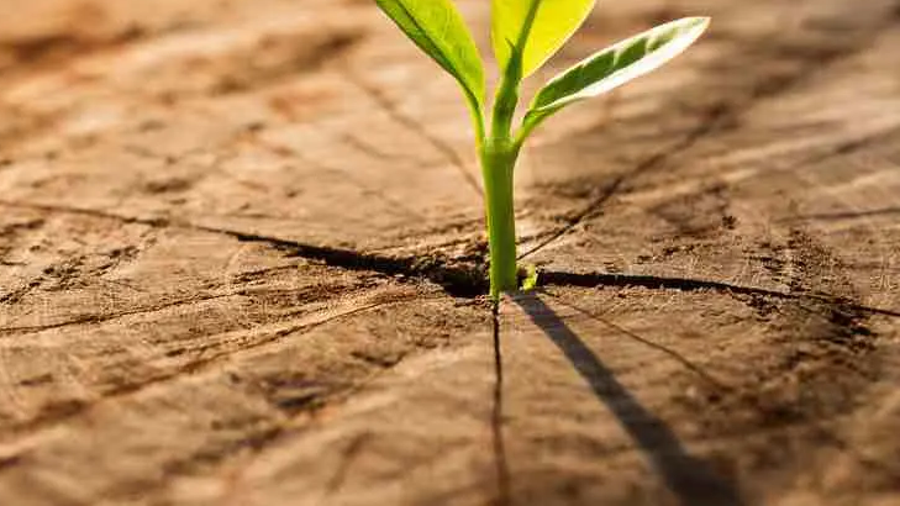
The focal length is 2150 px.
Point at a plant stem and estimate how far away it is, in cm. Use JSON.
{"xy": [501, 184], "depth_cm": 28.8}
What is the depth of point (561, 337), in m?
0.282
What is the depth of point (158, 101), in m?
0.359
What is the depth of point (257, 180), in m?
0.327
